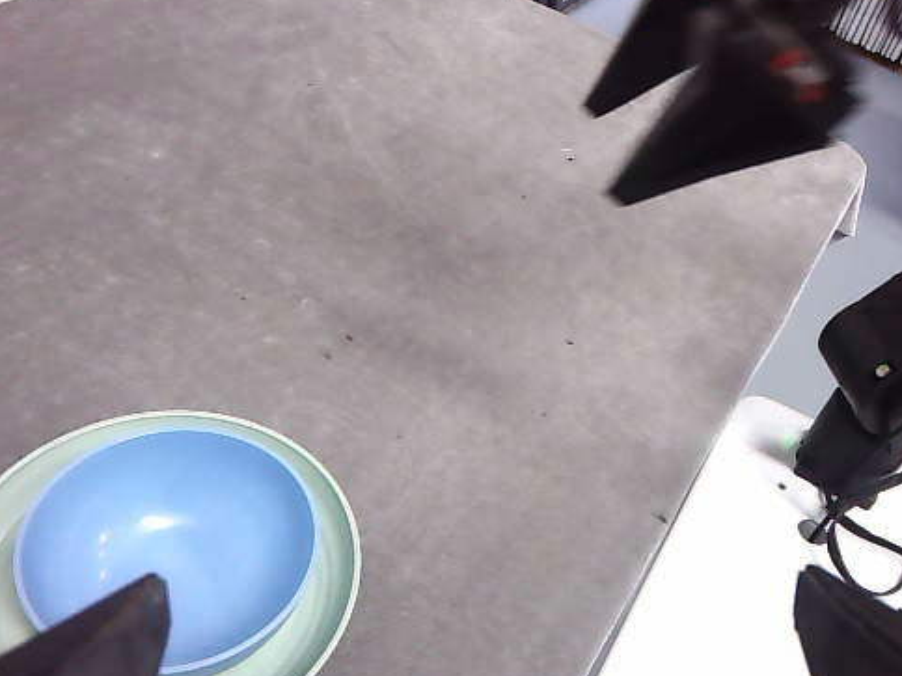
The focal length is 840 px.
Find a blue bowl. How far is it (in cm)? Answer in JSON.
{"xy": [200, 509], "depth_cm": 47.4}
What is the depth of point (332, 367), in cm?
57.7
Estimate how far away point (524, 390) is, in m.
0.598
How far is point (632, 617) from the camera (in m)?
0.493
